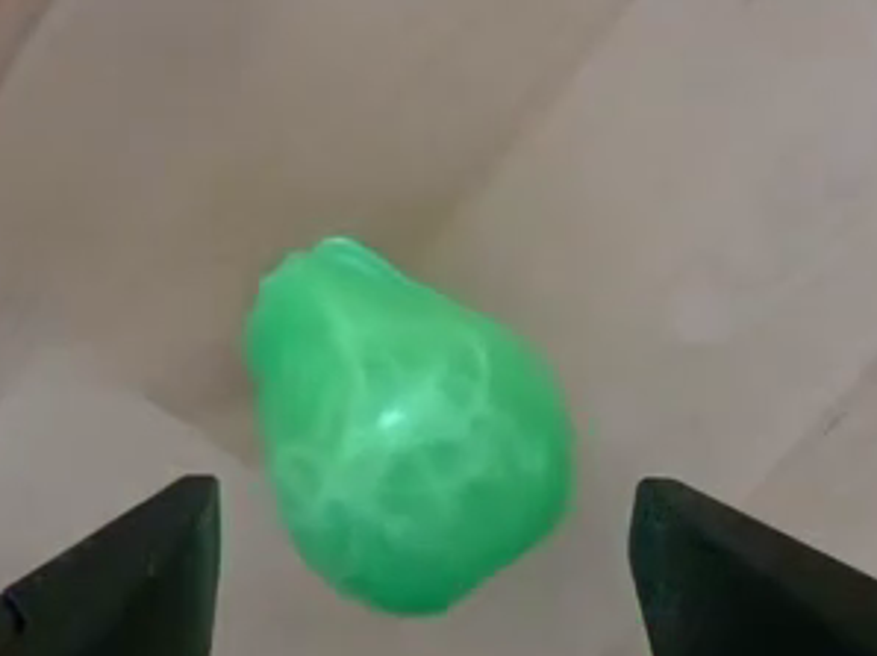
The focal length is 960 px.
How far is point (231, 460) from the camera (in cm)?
18.0
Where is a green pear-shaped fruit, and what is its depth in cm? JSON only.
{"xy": [401, 425], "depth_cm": 12.6}
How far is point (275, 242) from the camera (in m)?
0.169
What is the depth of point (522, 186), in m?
0.174
